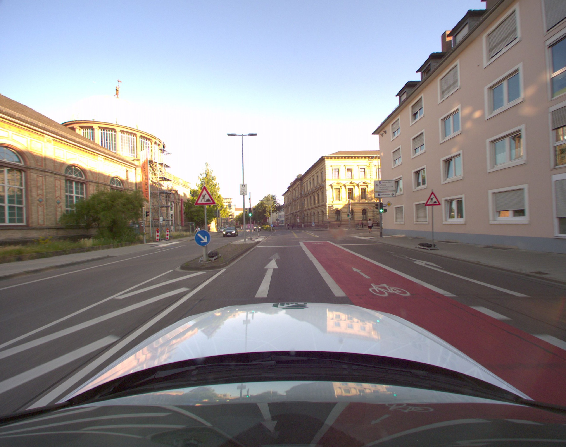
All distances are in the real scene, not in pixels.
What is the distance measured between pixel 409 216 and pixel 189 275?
1795cm

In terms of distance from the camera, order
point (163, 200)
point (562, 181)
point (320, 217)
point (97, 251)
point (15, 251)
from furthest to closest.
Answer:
1. point (320, 217)
2. point (163, 200)
3. point (97, 251)
4. point (15, 251)
5. point (562, 181)

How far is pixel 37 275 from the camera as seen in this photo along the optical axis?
833 centimetres

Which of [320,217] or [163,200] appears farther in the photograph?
[320,217]

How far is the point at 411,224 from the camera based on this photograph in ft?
58.5

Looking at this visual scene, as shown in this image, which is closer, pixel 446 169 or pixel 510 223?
pixel 510 223

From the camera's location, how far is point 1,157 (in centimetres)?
1514

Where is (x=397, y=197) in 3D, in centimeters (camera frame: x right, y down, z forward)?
(1029, -223, 1965)

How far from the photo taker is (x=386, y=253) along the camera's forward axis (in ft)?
34.3

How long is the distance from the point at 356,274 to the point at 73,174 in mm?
27358

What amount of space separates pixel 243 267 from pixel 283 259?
2107 millimetres

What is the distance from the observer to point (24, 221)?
16.5 meters

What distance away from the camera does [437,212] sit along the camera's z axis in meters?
14.8

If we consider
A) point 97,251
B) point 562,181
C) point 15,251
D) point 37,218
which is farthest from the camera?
point 37,218

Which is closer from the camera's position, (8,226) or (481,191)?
(481,191)

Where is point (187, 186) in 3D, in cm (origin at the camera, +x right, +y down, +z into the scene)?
(-2004, -716, 4269)

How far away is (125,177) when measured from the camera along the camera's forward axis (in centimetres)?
2672

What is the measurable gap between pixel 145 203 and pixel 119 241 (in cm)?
622

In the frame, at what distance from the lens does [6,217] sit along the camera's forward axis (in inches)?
697

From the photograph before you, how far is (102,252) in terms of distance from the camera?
1469 cm

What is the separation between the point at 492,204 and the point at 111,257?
21463 mm

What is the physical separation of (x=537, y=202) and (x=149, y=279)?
14910 mm

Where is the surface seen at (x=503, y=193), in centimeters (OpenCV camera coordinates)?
(1060, -141, 1036)
